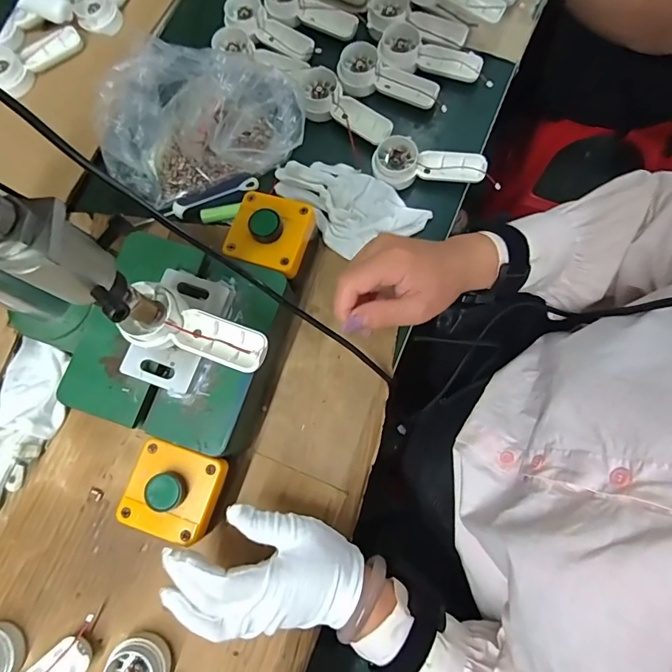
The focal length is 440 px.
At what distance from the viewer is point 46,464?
0.412 m

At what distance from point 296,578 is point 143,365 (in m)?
0.204

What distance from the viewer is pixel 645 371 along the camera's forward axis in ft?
0.872

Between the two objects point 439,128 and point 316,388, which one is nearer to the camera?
point 316,388

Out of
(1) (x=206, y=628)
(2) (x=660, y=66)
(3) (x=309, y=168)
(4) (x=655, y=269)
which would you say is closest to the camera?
(1) (x=206, y=628)

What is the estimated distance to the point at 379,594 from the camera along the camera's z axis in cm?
35.8

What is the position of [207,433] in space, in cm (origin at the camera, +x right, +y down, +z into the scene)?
(-10.3, 7.8, 35.9)

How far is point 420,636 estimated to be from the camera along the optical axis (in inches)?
13.79

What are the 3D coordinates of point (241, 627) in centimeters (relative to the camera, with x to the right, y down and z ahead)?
(-6.9, 21.4, 32.7)

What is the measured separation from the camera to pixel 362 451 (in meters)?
0.405

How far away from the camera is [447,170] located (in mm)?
451

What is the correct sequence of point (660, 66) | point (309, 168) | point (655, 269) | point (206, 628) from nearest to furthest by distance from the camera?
point (206, 628)
point (655, 269)
point (309, 168)
point (660, 66)

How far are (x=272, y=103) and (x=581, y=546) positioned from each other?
0.465 metres

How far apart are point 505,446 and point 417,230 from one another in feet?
0.725

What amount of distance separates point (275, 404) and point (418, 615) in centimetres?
21.3

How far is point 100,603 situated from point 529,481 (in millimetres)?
374

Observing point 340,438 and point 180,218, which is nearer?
point 340,438

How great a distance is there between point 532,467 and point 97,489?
370 millimetres

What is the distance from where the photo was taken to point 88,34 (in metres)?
0.516

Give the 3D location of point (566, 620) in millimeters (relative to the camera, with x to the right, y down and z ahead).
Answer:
(129, 159, 249)

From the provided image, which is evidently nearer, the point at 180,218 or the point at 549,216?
the point at 549,216

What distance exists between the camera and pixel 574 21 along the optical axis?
66.1 cm

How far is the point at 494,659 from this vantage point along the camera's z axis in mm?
351
